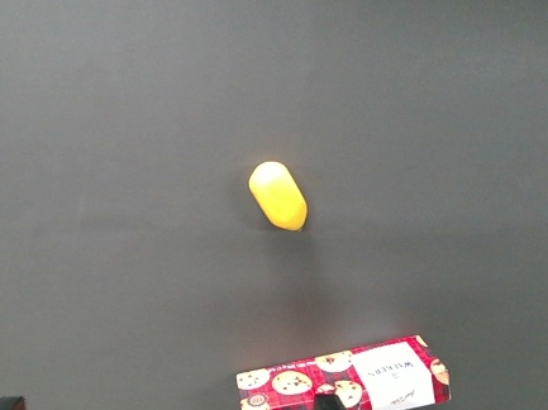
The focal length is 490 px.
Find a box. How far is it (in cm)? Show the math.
Position in the image: (389, 377)
Edges: (241, 408), (443, 365)
Apparent size = √((443 − 241)² + (408 − 365)²) = 207 px
True size ≈ 24.5 cm
Distance from the camera = focal length × true size ÷ apparent size = 490 × 24.5 ÷ 207 = 58.0 cm
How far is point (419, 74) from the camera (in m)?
0.553
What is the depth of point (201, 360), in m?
0.631
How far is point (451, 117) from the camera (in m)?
0.565
